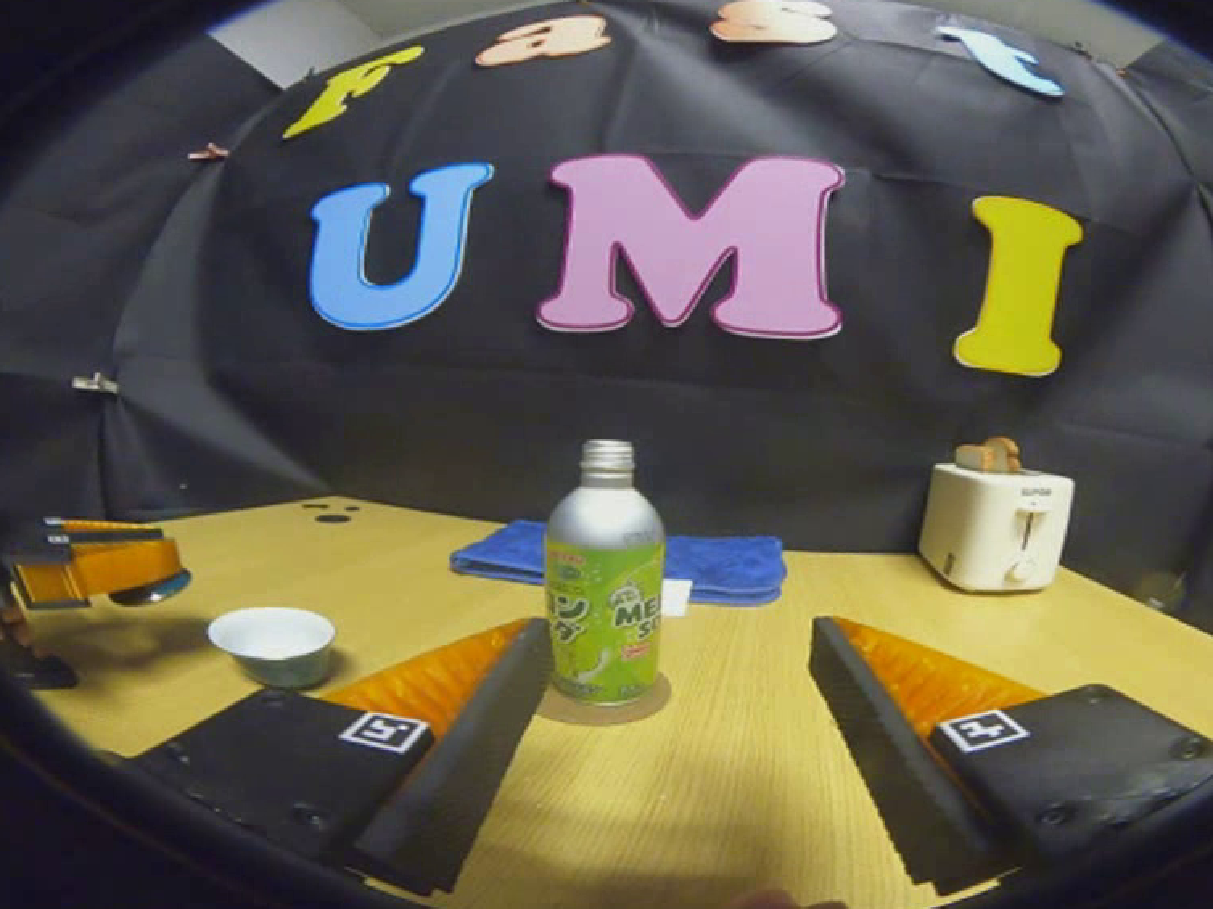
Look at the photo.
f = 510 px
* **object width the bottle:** 6.0 cm
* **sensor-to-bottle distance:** 24.5 cm
